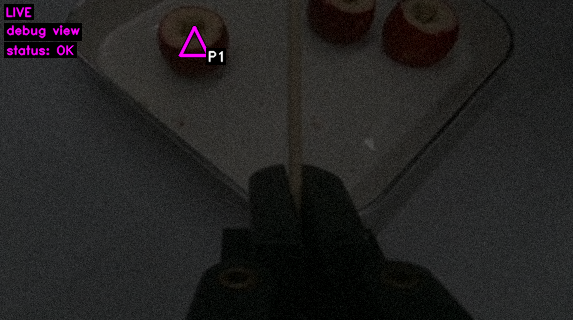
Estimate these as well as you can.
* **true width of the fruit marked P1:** 2.8 cm
